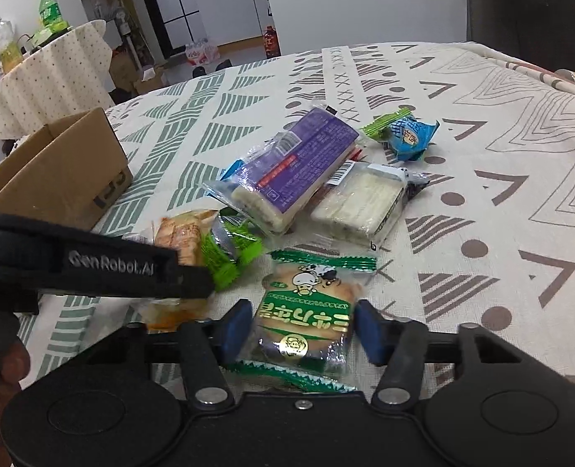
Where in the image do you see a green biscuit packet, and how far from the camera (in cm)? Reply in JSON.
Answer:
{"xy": [307, 315], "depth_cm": 12.9}

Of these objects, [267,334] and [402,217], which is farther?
[402,217]

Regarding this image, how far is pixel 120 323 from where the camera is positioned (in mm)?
182

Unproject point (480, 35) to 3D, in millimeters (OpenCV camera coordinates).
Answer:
(339, -356, 388)

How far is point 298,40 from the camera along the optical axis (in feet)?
4.136

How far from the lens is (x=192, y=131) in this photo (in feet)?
1.192

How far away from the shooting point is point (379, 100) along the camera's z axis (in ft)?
1.014

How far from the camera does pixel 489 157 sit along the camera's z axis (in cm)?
21.3

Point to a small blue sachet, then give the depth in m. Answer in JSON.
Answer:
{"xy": [411, 137], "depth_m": 0.220}

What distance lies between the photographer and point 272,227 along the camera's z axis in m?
0.184

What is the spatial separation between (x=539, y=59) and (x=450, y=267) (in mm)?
484

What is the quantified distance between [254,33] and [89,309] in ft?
8.885

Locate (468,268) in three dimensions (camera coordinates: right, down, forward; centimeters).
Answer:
(10.3, 2.0, 15.5)

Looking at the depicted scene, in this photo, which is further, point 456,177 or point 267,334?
point 456,177

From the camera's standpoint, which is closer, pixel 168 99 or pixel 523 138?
pixel 523 138

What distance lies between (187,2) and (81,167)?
321.5cm

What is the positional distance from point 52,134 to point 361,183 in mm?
405

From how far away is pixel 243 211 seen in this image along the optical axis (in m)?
0.190

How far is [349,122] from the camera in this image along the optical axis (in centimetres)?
29.6
